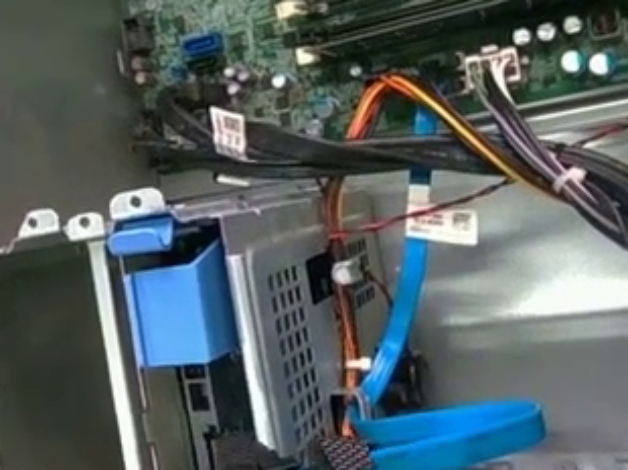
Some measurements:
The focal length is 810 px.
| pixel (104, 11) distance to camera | 34.6 cm |
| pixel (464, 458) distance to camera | 21.3 cm |
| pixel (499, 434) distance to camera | 21.6 cm |
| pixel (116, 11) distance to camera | 35.8 cm |
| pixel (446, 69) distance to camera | 30.9 cm |
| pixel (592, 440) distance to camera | 33.7 cm |
